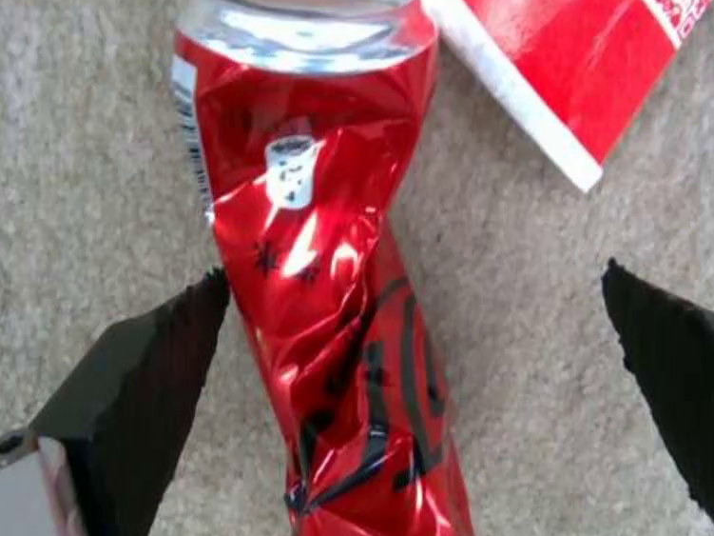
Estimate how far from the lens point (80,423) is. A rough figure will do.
Around 7 centimeters.

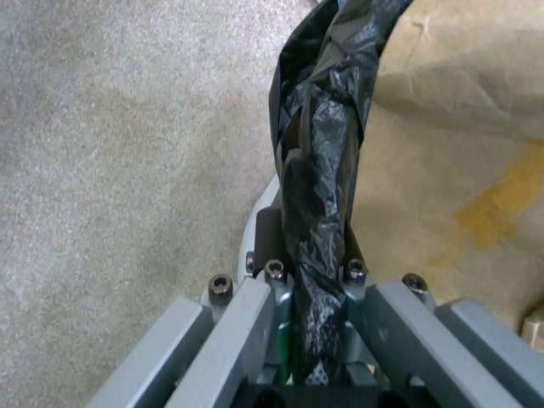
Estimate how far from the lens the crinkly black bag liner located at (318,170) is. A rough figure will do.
Around 9 centimeters.

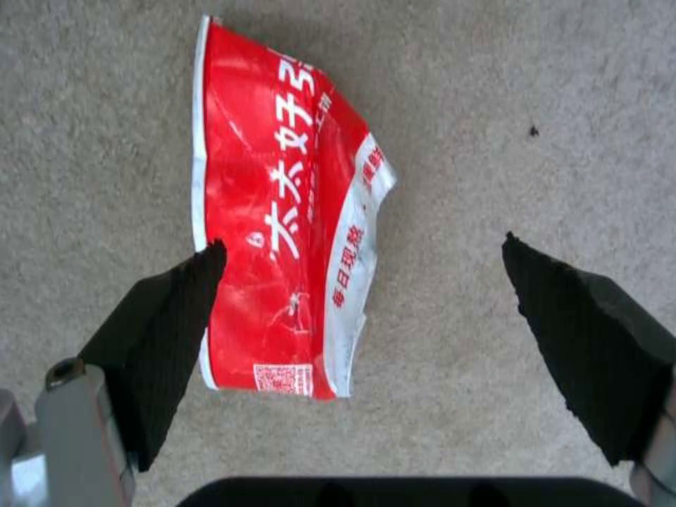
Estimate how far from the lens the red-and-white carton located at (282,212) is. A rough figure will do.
Around 19 centimeters.

